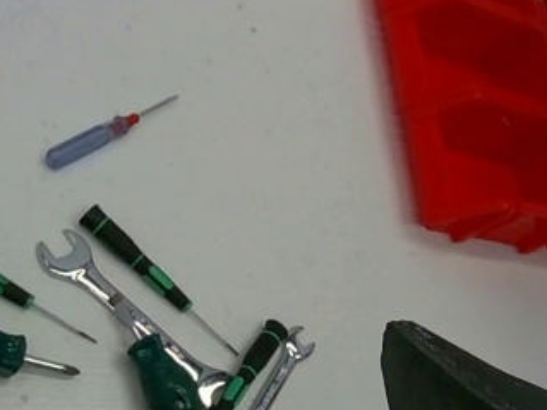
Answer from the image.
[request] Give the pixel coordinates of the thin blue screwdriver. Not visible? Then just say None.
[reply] [100, 138]
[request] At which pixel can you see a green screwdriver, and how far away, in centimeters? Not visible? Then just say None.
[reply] [163, 373], 41 cm
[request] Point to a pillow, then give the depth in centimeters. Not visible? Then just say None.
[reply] None
